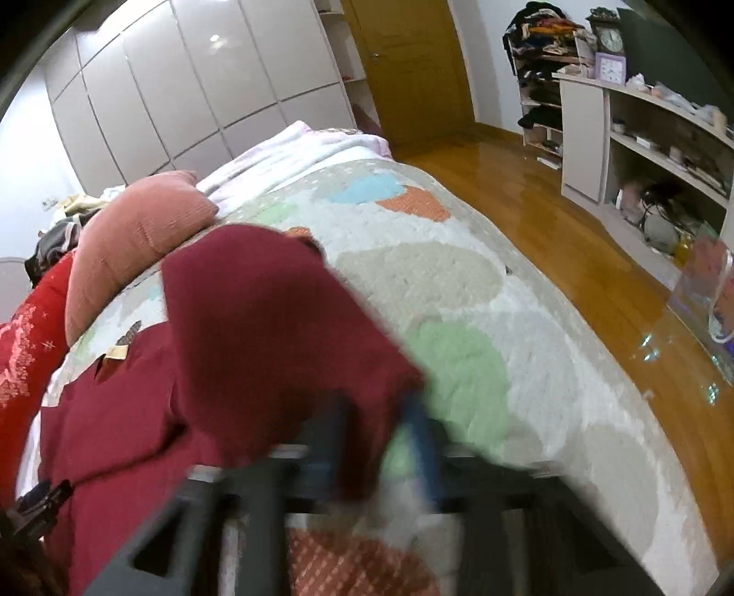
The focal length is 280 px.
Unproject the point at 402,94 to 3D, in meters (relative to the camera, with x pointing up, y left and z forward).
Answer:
(2.075, -0.305, 1.905)

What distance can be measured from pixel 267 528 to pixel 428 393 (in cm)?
9.7

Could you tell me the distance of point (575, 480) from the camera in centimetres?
8.1

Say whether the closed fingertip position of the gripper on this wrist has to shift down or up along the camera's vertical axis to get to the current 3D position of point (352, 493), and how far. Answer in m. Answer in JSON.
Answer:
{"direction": "down", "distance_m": 0.036}

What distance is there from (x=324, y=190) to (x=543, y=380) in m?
0.344

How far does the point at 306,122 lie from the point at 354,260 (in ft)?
6.080

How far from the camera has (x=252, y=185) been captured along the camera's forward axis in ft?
1.839

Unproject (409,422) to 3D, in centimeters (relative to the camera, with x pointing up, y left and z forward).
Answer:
(-3.5, -1.5, 9.8)

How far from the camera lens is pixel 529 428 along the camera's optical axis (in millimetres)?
104

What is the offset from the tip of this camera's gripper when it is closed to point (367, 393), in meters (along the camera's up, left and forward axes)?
(0.009, 0.001, -0.015)

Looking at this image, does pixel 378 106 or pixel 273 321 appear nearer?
pixel 273 321

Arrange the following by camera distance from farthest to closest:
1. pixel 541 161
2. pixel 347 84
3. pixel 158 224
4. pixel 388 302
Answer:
pixel 347 84 → pixel 541 161 → pixel 158 224 → pixel 388 302

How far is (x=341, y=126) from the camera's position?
1.565 meters

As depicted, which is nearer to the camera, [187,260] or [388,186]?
[187,260]

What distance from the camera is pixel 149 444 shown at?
0.448 ft

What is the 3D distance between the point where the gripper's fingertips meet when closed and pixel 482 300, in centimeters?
9.0

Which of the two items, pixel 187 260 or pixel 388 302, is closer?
pixel 187 260

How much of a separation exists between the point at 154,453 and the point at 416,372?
17.7 centimetres

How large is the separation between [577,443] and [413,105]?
9.292 feet

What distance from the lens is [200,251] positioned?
0.106 meters

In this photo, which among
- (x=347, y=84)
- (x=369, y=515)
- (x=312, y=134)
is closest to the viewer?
(x=369, y=515)

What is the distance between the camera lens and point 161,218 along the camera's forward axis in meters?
0.370

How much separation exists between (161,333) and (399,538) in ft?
0.870

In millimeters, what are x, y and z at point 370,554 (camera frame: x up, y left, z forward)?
(-92, -1, 86)

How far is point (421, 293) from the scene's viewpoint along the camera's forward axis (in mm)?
174

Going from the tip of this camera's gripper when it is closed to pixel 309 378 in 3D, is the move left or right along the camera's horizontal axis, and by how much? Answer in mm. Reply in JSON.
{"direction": "left", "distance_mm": 25}

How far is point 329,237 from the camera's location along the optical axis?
0.252 metres
